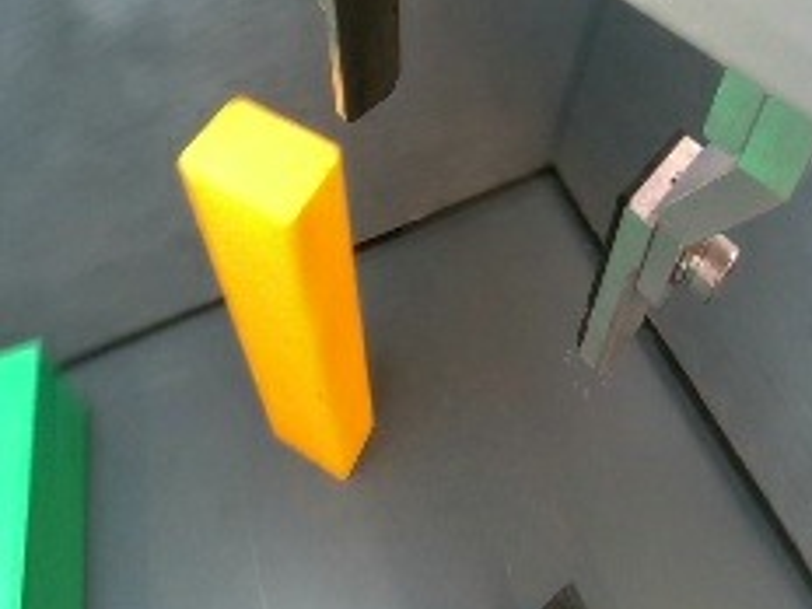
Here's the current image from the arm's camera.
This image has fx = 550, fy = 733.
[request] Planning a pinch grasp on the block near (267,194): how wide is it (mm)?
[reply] ~56 mm
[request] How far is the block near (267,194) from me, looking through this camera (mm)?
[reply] ~183 mm
